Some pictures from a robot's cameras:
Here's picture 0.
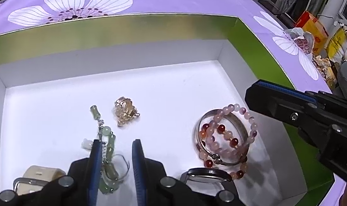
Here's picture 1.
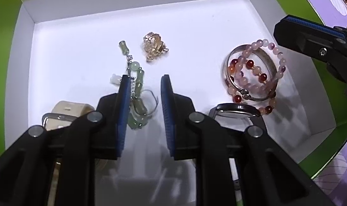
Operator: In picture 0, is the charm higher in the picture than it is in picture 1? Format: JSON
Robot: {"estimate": "no"}
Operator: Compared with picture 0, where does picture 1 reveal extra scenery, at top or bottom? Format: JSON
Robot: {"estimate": "bottom"}
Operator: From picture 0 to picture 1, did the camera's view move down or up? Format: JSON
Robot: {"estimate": "down"}
